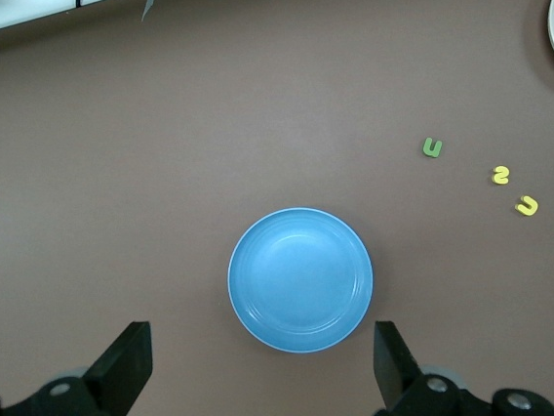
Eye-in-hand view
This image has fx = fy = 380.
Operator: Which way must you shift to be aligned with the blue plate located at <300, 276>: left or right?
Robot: Right
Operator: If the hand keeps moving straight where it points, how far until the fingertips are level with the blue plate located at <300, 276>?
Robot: 36.2 centimetres
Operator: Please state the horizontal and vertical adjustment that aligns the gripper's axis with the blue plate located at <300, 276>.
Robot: 2.8 centimetres to the right and 9.8 centimetres down
